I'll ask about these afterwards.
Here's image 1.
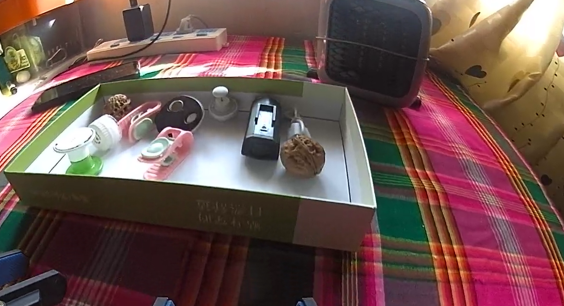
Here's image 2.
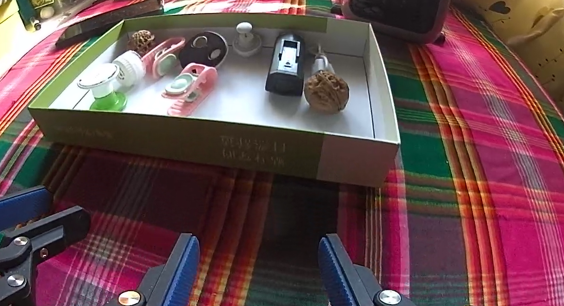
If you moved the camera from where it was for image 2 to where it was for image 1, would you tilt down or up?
up
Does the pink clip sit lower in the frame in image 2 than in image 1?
no
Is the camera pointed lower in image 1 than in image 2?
no
